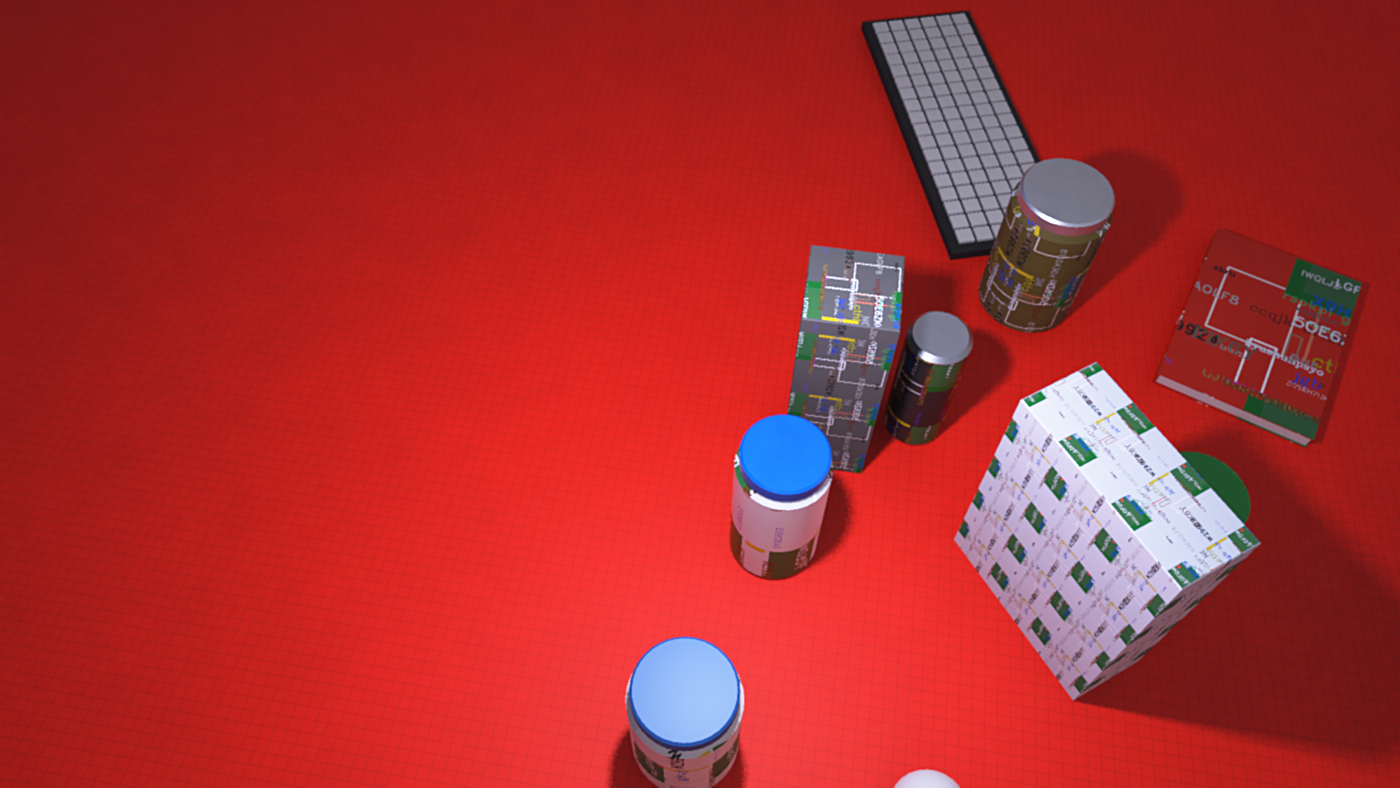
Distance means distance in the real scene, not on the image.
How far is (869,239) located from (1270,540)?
45.7 centimetres

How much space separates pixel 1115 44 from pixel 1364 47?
292 millimetres

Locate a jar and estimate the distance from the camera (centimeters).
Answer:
(779, 495), 76.6 centimeters

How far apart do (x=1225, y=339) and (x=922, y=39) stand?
486 millimetres

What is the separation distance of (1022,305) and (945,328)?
0.166 meters

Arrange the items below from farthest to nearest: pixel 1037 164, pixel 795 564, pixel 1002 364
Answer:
1. pixel 1002 364
2. pixel 1037 164
3. pixel 795 564

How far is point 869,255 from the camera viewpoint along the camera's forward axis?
80.4cm

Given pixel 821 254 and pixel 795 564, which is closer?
pixel 821 254

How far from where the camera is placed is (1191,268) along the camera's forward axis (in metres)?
1.073

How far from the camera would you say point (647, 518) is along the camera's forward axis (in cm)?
91.7

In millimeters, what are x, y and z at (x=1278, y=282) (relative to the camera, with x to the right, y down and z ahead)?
(563, -109, 1045)

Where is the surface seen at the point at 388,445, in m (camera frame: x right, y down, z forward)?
(-0.277, 0.046, 0.954)

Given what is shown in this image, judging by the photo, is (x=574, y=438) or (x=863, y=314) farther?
(x=574, y=438)

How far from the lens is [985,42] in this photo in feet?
4.125

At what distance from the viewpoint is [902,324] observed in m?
1.032

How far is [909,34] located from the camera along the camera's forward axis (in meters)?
1.242

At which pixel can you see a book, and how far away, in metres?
[1260, 337], 1.009 metres

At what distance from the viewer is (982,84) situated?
1196 millimetres

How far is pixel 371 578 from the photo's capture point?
88.5 centimetres
